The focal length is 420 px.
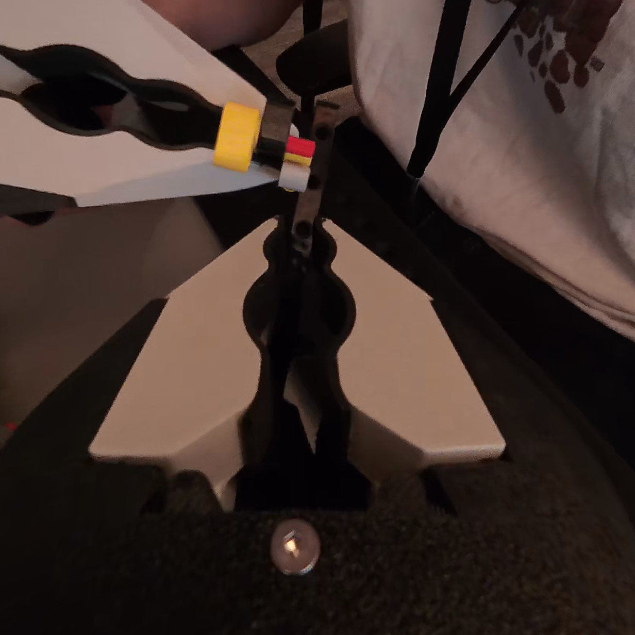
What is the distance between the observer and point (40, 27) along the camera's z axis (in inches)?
4.11

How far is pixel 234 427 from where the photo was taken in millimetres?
71

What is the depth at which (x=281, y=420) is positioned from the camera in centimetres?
20.3

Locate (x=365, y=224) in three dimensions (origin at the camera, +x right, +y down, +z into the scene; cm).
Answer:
(2.7, -5.5, 23.6)

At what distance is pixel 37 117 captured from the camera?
110 mm

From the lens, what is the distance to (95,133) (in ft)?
0.367

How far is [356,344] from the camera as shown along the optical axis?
85 mm

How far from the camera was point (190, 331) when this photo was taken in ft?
0.284

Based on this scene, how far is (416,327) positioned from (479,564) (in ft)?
0.146

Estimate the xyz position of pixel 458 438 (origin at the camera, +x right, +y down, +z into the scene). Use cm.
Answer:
(2.2, 1.8, 7.0)

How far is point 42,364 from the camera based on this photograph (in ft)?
0.689

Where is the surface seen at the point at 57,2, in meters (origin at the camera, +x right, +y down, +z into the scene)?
(-0.073, -0.089, 0.103)

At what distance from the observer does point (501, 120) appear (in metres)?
0.232
